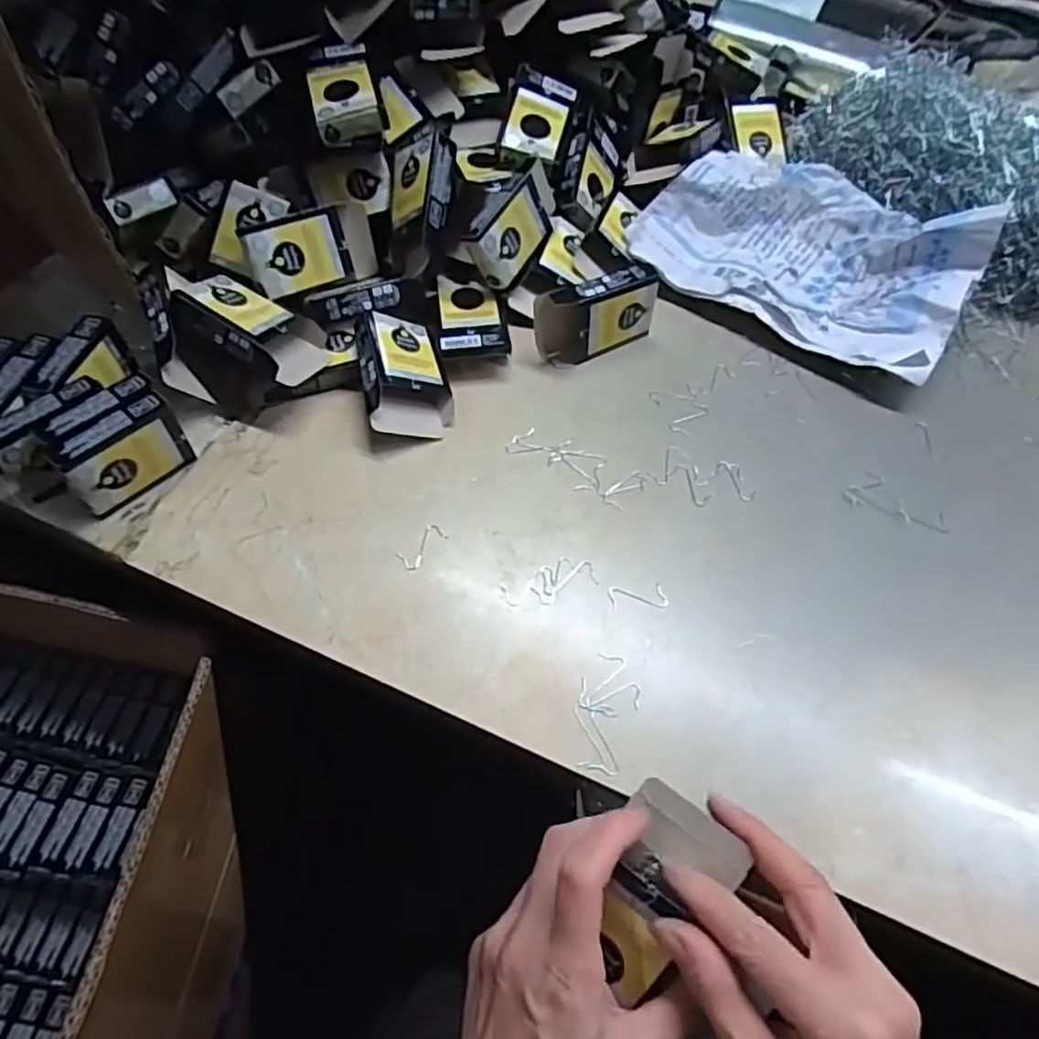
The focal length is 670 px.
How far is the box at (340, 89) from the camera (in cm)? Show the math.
Edge pixels: (329, 46), (351, 146)
Actual span ≈ 7.6 cm
Apparent span = √((351 - 329)² + (146 - 46)²) = 102 px
Depth = focal length · actual span / apparent span = 670 · 7.6 / 102 = 49.9 cm
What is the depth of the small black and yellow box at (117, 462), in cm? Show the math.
Edge pixels: (70, 490), (177, 420)
Actual span ≈ 8.2 cm
Apparent span = √((177 - 70)² + (490 - 420)²) = 128 px
Depth = focal length · actual span / apparent span = 670 · 8.2 / 128 = 42.9 cm
